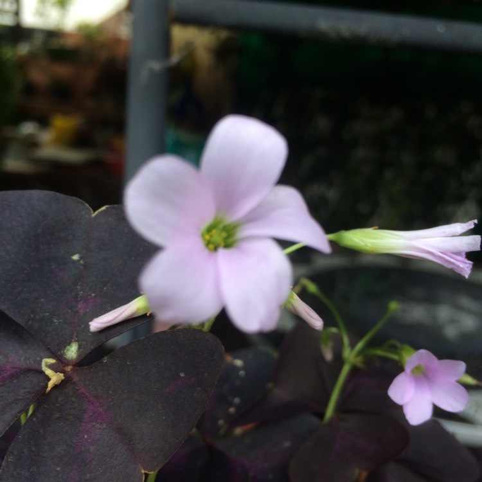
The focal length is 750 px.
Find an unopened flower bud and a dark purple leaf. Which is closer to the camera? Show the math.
Unopened flower bud: at (121, 313), depth ≈ 12.6 cm
Dark purple leaf: at (236, 389), depth ≈ 16.5 cm
Compare the depths: 12.6 < 16.5
Closer: unopened flower bud
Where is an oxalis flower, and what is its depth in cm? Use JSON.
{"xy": [221, 229], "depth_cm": 11.3}
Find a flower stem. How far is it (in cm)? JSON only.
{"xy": [352, 360], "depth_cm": 15.5}
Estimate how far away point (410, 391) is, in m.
0.13
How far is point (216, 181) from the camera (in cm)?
10.9
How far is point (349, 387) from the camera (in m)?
0.16
